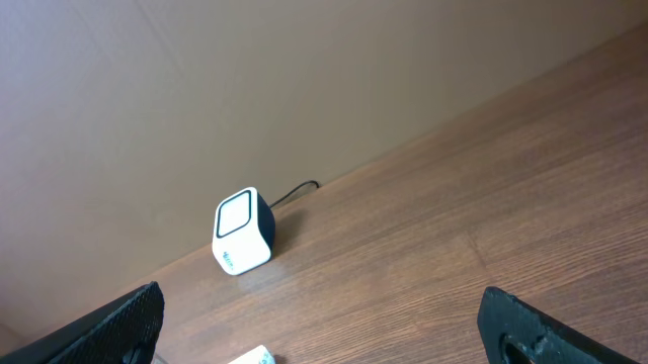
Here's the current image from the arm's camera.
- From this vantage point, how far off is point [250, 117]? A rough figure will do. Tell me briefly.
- About 59 cm.
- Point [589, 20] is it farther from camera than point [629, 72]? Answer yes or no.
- yes
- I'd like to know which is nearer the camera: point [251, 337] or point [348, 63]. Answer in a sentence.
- Point [251, 337] is nearer the lens.
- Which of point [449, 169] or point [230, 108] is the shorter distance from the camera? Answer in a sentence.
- I'd say point [449, 169].
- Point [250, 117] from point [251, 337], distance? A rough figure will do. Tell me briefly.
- Best guess: 36 cm.
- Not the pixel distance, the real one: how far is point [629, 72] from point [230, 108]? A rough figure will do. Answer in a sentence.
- That's roughly 58 cm.
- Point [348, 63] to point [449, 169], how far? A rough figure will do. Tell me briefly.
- Approximately 24 cm.
